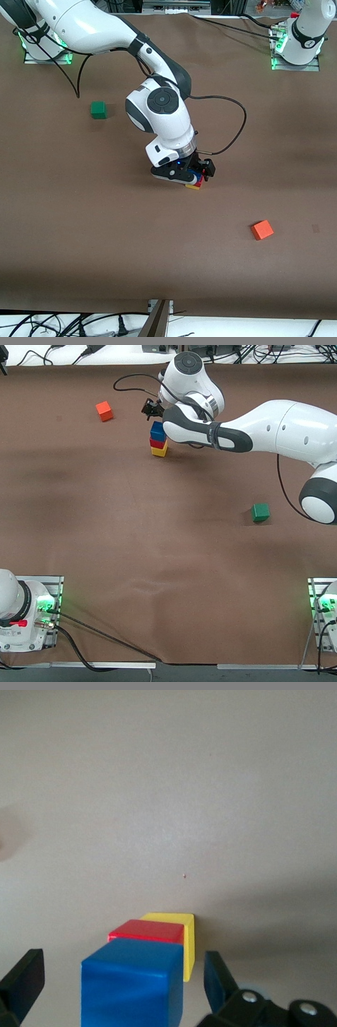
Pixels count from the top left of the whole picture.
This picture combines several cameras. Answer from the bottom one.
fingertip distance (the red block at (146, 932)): 4.2 cm
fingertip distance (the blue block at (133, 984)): 2.6 cm
